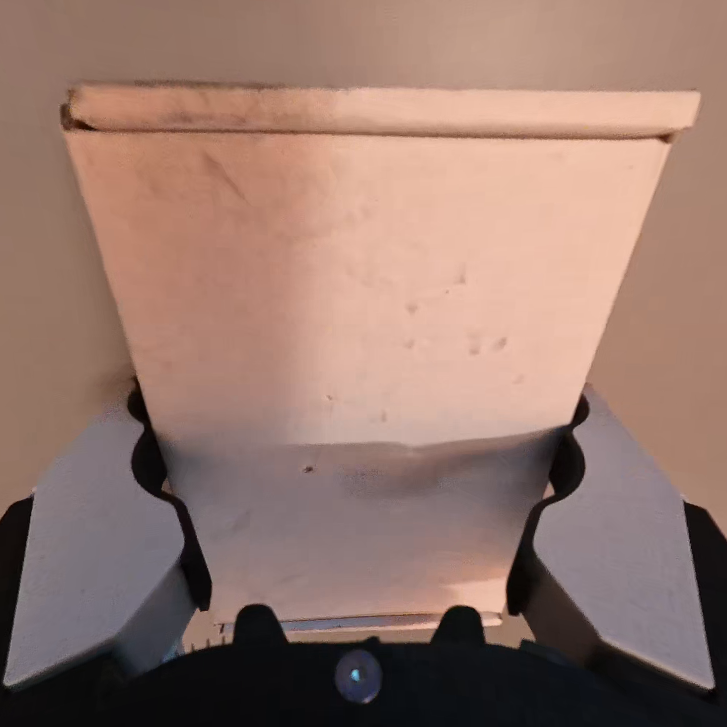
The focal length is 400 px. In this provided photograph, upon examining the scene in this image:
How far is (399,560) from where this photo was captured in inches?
4.90

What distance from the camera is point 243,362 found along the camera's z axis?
3.56 inches

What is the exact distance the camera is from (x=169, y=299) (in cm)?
8.3

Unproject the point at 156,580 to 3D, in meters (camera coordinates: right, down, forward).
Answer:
(-0.033, 0.035, 0.060)

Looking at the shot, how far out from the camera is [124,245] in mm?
78

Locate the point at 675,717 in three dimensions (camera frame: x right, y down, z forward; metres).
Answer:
(0.039, 0.044, 0.046)

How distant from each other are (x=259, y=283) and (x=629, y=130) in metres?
0.072

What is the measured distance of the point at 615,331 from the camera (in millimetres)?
150

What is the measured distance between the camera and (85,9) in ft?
0.341

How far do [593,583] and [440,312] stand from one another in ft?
0.187

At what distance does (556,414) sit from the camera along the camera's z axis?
0.102 m

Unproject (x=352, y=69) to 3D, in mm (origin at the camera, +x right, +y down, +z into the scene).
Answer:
(-3, -76, 112)

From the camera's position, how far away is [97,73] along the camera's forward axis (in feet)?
0.358

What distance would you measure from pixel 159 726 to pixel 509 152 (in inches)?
3.87

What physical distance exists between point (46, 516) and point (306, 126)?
0.084m

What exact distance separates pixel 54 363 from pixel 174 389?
3.34 inches

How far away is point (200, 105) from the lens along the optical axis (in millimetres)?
69
